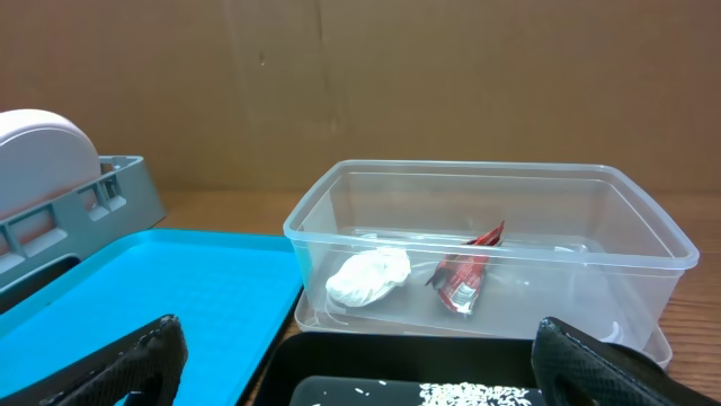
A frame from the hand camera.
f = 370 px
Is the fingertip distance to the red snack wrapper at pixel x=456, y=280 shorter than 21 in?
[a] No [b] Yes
b

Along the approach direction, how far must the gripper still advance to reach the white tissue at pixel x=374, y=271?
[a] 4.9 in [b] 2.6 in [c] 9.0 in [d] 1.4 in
c

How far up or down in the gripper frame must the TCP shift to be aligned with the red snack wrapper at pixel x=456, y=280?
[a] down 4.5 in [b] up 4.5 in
a

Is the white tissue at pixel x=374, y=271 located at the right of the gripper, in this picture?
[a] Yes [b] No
a

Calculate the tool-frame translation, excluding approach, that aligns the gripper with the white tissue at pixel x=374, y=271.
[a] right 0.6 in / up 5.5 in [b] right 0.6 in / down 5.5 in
b

